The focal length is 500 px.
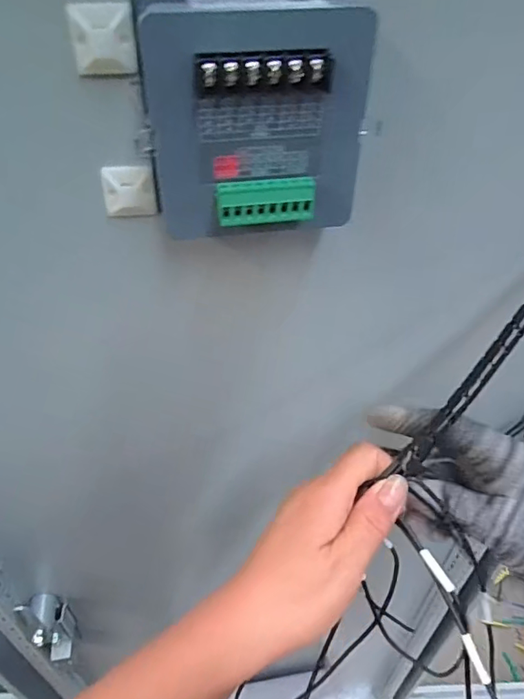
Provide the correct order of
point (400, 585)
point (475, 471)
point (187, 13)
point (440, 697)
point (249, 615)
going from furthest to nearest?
point (440, 697) > point (400, 585) > point (475, 471) > point (249, 615) > point (187, 13)

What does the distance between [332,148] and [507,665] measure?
137.8 cm

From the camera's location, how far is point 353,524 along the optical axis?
10.58 inches

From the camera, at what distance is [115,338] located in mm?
479

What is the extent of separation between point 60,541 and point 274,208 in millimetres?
419

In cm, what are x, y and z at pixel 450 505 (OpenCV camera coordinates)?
(11.0, 9.2, 29.3)

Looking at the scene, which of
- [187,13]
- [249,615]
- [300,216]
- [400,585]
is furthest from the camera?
[400,585]

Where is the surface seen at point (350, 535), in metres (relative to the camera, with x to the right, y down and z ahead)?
(0.047, 0.098, 0.263)

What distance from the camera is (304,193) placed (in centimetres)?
21.7

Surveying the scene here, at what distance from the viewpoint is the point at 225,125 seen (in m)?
0.21

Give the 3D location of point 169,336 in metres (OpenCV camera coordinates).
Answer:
(-0.094, -0.013, 0.505)

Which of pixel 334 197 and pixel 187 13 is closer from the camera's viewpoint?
pixel 187 13

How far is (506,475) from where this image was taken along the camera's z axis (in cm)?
29.1

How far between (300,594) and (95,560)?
1.089ft

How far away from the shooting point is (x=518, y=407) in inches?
16.85

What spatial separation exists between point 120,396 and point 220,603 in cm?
26.4

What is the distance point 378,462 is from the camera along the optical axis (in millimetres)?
292

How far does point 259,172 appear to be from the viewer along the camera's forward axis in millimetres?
222

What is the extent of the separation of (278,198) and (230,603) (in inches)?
8.24

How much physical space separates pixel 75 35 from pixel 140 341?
0.32 metres

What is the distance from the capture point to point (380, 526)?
26.8 cm

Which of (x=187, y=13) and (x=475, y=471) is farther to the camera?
(x=475, y=471)

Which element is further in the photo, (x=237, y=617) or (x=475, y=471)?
(x=475, y=471)
